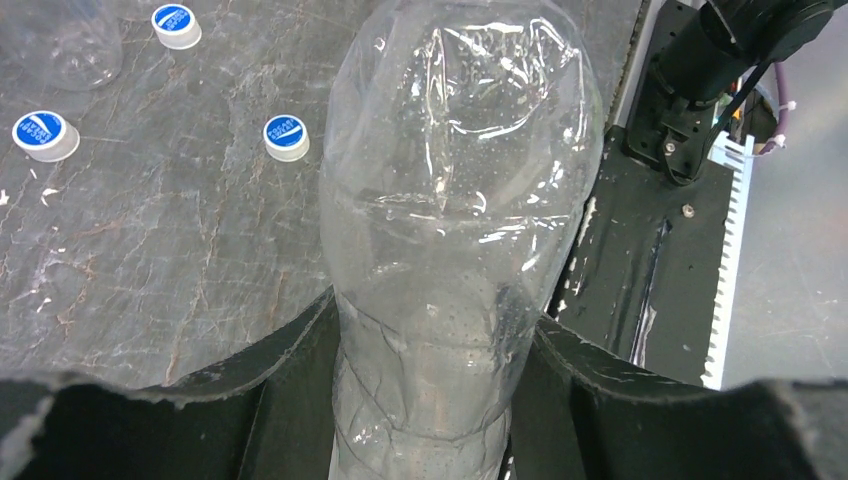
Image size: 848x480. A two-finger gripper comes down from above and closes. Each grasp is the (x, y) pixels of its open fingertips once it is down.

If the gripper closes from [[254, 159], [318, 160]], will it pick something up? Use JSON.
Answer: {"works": false, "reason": "slips"}

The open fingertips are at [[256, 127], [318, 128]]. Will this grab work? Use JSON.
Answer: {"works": true}

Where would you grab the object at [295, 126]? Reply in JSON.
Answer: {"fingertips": [[249, 149], [321, 135]]}

